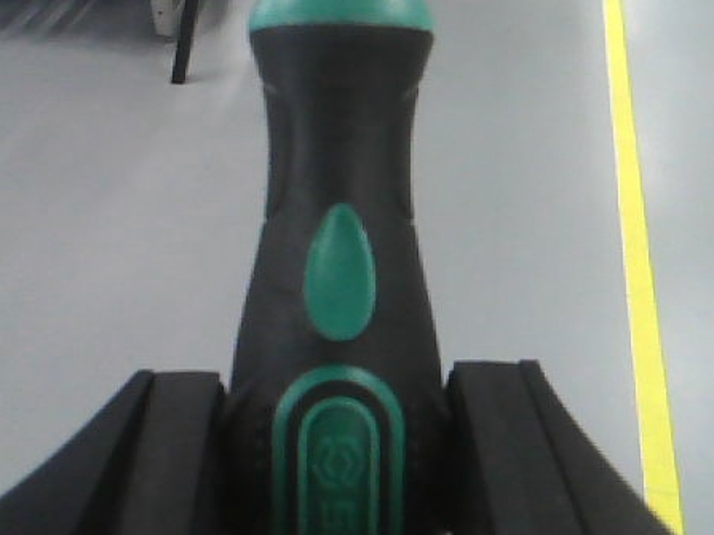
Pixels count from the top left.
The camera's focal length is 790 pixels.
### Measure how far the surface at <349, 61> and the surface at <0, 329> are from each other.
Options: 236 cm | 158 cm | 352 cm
158 cm

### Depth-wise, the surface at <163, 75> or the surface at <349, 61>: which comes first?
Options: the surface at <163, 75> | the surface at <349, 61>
the surface at <349, 61>

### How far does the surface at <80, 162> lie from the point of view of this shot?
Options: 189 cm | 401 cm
189 cm

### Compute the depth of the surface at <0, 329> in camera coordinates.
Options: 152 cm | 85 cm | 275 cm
152 cm

